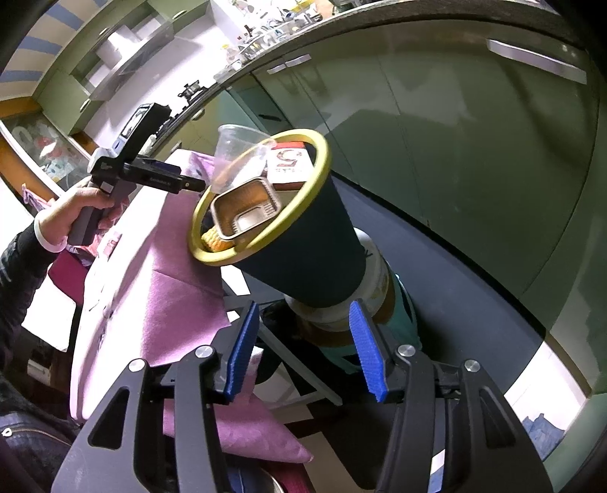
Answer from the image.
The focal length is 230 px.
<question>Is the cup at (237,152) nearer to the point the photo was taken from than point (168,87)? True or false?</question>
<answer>true</answer>
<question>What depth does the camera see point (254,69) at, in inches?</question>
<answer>32.0</answer>
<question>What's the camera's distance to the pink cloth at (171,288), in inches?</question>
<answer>9.2</answer>
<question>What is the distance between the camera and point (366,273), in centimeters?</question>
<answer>41.4</answer>
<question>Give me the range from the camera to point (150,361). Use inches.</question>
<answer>6.5</answer>
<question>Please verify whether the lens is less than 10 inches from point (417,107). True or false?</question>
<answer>false</answer>
